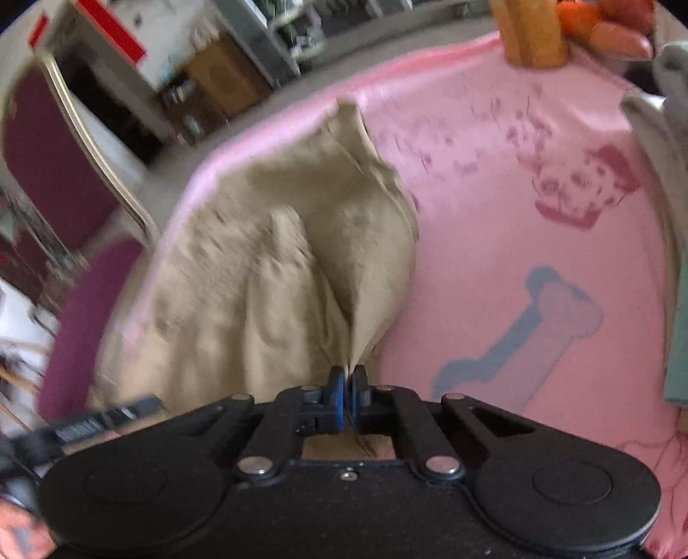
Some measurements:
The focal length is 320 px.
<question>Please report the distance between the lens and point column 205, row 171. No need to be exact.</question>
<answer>52 cm.</answer>
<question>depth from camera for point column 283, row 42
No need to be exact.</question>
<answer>157 cm.</answer>
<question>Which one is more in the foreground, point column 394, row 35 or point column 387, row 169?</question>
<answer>Point column 387, row 169.</answer>
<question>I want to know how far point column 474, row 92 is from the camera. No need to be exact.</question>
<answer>29 cm.</answer>
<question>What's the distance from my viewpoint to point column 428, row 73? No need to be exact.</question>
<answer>36 cm.</answer>
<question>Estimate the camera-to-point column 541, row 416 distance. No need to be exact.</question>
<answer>14 cm.</answer>
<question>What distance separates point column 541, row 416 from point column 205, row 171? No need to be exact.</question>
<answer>61 cm.</answer>
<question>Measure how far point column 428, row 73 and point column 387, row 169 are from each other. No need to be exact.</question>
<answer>29 cm.</answer>
